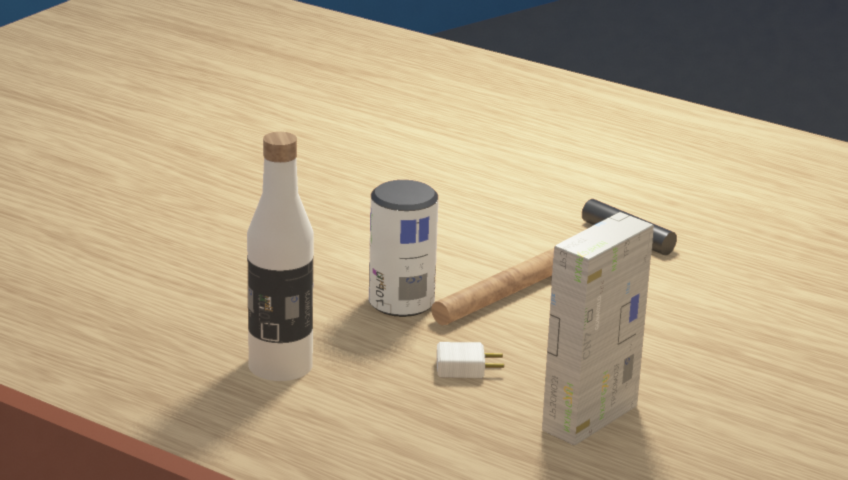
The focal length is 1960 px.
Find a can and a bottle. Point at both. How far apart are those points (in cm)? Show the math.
Can: pixel (403, 247), depth: about 189.2 cm
Bottle: pixel (280, 269), depth: about 176.1 cm
Difference across the image: about 11.1 cm
Depth difference = 189.2 - 176.1 = 13.1 cm
Distance = sqrt(difference across the image^2 + depth difference^2) = sqrt(11.1^2 + 13.1^2) = 17.2 cm
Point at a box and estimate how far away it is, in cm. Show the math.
Pixel: (596, 326)
Edge pixels: (585, 438), (605, 220)
Size in pixels = sqrt((605 - 585)^2 + (438 - 220)^2) = 219 px
Real size: about 19.6 cm
Distance = focal length * real size / size in pixels = 1960 * 19.6 / 219 = 175.4 cm
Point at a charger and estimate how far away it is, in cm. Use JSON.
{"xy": [463, 360], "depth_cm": 181.9}
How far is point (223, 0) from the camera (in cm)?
274.0
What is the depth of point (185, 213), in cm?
212.5
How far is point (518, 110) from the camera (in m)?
2.414
